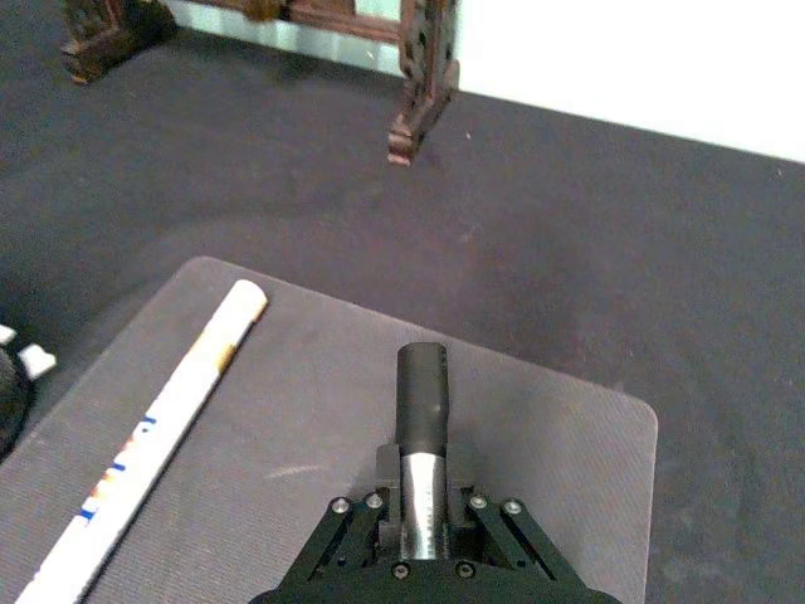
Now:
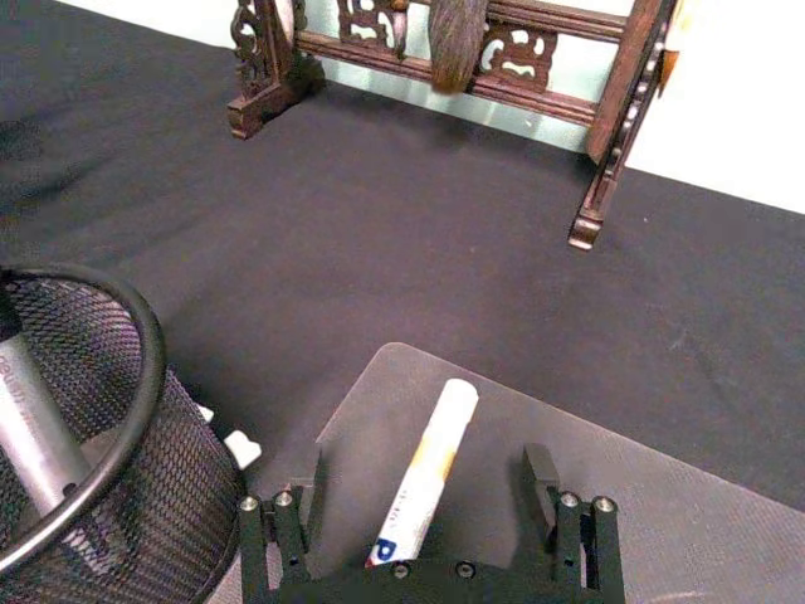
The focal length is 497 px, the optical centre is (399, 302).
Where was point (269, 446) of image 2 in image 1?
[65, 356]
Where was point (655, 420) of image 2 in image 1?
[433, 305]
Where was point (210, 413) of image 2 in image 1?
[10, 332]
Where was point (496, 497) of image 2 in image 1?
[270, 377]
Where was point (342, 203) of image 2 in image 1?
[176, 139]
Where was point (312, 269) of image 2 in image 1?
[136, 200]
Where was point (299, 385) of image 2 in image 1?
[106, 301]
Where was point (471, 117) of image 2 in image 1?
[321, 54]
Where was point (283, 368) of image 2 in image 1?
[93, 287]
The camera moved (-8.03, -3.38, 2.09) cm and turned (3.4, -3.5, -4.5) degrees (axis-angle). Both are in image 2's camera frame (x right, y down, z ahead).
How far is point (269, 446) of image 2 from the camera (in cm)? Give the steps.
Match in image 1: (65, 356)
Lens distortion: small
With the camera's turn undone = (65, 356) rotated by (-3.4, 3.5, 4.5) degrees = (101, 359)
Parallax in x = 101 - 269 = -168 px
Pixels from centre = 101 - 399 = -298 px
Depth = (focal length * move right - pixels from centre * move ahead) / parallax = (497 * (-8.03) - (-298) * 2.09) / (-168) = (-3990.91 - (-622.82)) / (-168) = -3368.09 / (-168) = 20.0 cm
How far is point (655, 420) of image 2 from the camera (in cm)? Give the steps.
Match in image 1: (433, 305)
Lens distortion: small
With the camera's turn undone = (433, 305) rotated by (-3.4, 3.5, 4.5) degrees = (462, 339)
Parallax in x = 462 - 655 = -193 px
Pixels from centre = 462 - 399 = 63 px
Depth = (focal length * move right - pixels from centre * move ahead) / parallax = (497 * (-8.03) - 63 * 2.09) / (-193) = (-3990.91 - 131.67) / (-193) = -4122.58 / (-193) = 21.4 cm
